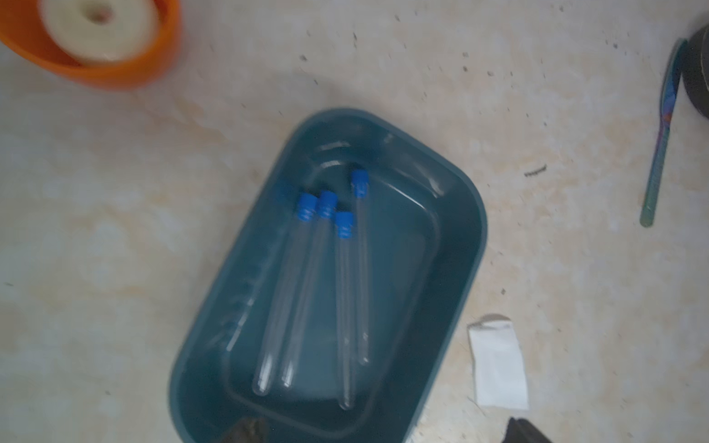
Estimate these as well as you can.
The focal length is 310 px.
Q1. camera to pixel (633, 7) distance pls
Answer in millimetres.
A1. Depth: 365 mm.

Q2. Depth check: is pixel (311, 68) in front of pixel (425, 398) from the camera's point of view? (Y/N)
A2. N

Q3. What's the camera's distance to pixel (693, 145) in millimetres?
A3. It's 361 mm away.

